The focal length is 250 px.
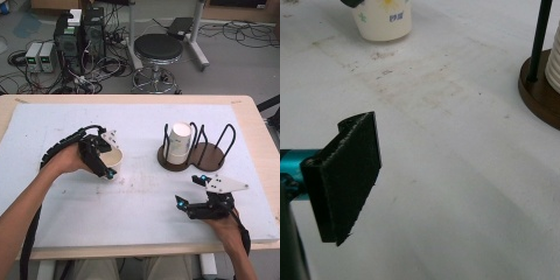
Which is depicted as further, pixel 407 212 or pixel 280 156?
pixel 407 212

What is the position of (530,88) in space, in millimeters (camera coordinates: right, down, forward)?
(81, -38, 176)

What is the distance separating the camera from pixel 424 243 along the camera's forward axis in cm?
12.1

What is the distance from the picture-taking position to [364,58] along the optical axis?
24.3 cm

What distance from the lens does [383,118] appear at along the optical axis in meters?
0.183

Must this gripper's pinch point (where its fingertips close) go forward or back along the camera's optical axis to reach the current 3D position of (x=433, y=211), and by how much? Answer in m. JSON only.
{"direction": "forward", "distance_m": 0.021}

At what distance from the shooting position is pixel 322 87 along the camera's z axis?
216 millimetres

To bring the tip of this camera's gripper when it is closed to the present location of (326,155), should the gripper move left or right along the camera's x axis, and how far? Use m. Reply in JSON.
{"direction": "left", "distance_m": 0.050}

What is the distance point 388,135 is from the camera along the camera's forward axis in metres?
0.171

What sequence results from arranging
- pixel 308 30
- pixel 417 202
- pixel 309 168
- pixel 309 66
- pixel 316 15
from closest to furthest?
1. pixel 309 168
2. pixel 417 202
3. pixel 309 66
4. pixel 308 30
5. pixel 316 15

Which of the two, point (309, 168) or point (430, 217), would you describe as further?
point (430, 217)

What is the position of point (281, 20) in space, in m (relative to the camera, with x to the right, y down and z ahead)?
(-0.158, -0.139, 0.317)

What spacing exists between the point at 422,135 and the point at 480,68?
0.306 feet

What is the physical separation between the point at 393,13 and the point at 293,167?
198 mm

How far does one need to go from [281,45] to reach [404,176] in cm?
21.3

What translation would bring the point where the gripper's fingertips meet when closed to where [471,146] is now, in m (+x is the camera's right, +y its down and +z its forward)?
(0.009, -0.002, 0.048)

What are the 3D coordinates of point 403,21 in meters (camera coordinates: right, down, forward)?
(-0.015, -0.114, 0.247)

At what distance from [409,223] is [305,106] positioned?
0.126 meters

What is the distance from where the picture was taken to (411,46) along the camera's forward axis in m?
0.254

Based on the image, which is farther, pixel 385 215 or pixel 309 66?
pixel 309 66

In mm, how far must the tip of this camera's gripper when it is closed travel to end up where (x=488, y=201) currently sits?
35

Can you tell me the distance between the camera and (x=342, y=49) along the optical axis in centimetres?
25.9

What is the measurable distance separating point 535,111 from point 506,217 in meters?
0.084

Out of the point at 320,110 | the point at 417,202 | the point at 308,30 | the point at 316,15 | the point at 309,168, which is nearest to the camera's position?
the point at 309,168

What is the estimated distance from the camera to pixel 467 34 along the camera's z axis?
26.4cm

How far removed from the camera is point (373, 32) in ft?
0.816
